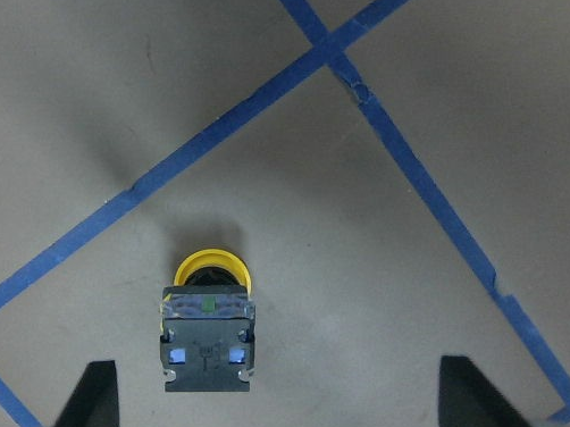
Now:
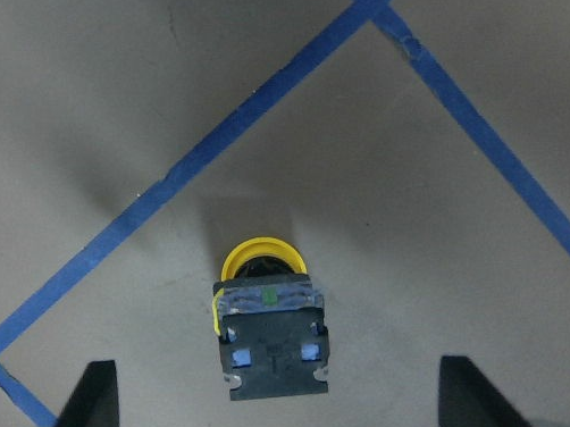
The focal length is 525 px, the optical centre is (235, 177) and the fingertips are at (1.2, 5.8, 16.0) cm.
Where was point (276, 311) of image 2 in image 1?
[211, 318]
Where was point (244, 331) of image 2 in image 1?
[182, 333]
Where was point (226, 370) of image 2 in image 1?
[164, 365]
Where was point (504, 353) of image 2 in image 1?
[420, 370]
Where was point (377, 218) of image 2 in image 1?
[318, 240]
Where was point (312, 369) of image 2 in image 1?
[237, 371]
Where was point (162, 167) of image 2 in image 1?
[130, 178]
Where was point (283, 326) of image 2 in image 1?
[215, 332]
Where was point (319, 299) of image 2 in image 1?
[251, 310]
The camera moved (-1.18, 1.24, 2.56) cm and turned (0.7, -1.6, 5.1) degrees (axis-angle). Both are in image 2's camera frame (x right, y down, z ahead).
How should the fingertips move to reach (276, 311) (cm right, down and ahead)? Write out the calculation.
In image 1: (211, 318)
Lens distortion: small
Corrected for the turn = (211, 318) rotated by (-0.7, 1.6, -5.1) degrees = (239, 326)
Parallax in x = 239 − 276 = -37 px
Pixels from centre = 239 − 235 = 4 px
Depth = (focal length × move right − pixels from centre × move ahead) ÷ parallax = (525 × (-1.18) − 4 × 2.56) ÷ (-37) = (-619.5 − 10.24) ÷ (-37) = -629.74 ÷ (-37) = 17.0 cm
Right of the camera = (x − centre x) × depth ÷ focal length = (276 − 235) × 17.0 ÷ 525 = 1.3 cm
Down from the camera = (y − centre y) × depth ÷ focal length = (311 − 177) × 17.0 ÷ 525 = 4.3 cm
From the fingertips = (right, down, depth) − fingertips = (1.3, 4.3, 17.0) − (1.2, 5.8, 16.0) = (0.1, -1.5, 1.0) cm
Would closing now pinch that exact spot? maybe
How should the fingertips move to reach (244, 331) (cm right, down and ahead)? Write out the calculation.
In image 1: (182, 333)
Lens distortion: small
Corrected for the turn = (182, 333) rotated by (-0.7, 1.6, -5.1) degrees = (211, 343)
Parallax in x = 211 − 244 = -33 px
Pixels from centre = 211 − 235 = -24 px
Depth = (focal length × move right − pixels from centre × move ahead) ÷ parallax = (525 × (-1.18) − (-24) × 2.56) ÷ (-33) = (-619.5 − (-61.44)) ÷ (-33) = -558.06 ÷ (-33) = 16.9 cm
Right of the camera = (x − centre x) × depth ÷ focal length = (244 − 235) × 16.9 ÷ 525 = 0.3 cm
Down from the camera = (y − centre y) × depth ÷ focal length = (331 − 177) × 16.9 ÷ 525 = 5.0 cm
From the fingertips = (right, down, depth) − fingertips = (0.3, 5.0, 16.9) − (1.2, 5.8, 16.0) = (-0.9, -0.8, 0.9) cm
Would closing now pinch that exact spot? maybe
